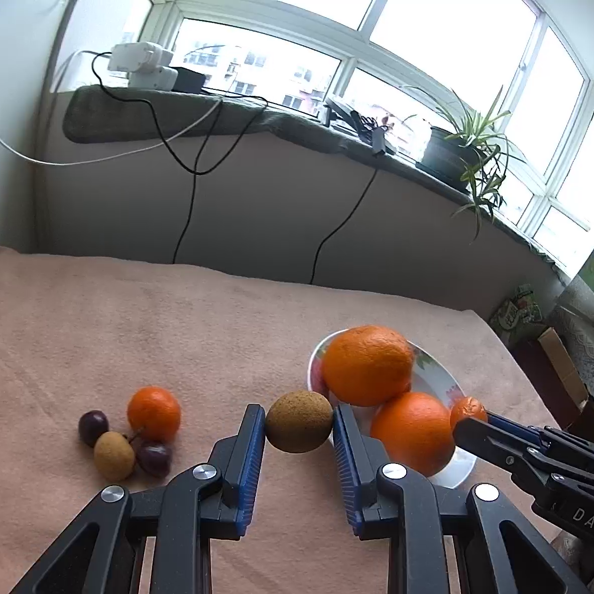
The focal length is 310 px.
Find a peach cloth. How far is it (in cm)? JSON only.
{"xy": [38, 341], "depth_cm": 19.1}
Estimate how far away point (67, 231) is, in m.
0.366
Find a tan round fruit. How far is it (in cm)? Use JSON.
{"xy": [114, 456], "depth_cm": 14.6}
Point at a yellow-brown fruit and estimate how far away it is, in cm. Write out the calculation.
Position in the image: (301, 418)
Endpoints: (299, 390), (299, 452)
Apparent size = 452 − 390 = 62 px
Real size ≈ 2.4 cm
Distance from the camera = focal length × real size / apparent size = 310 × 2.4 / 62 = 12.0 cm
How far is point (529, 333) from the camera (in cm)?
76.6
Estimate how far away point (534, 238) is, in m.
1.626
